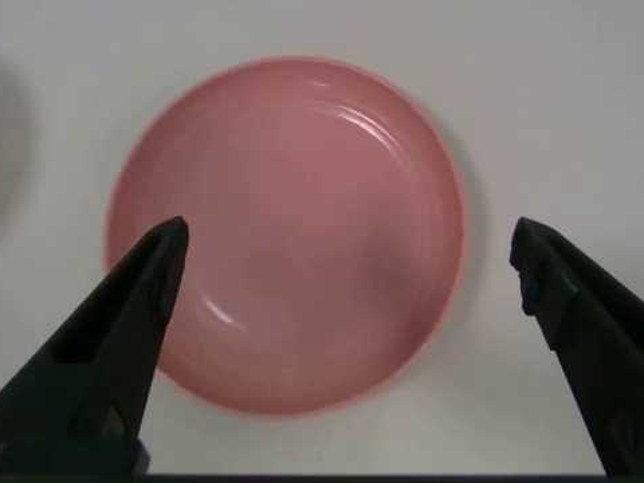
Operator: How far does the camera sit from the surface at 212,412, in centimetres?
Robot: 21.0 centimetres from the camera.
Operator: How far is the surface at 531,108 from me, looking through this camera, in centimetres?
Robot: Close to 21.3 centimetres.
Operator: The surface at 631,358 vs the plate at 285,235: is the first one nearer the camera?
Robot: Yes
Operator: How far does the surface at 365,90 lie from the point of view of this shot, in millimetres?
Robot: The depth is 213 millimetres.
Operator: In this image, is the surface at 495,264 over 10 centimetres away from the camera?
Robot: Yes
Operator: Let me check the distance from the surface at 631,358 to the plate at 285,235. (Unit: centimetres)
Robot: Roughly 16.6 centimetres in a straight line.
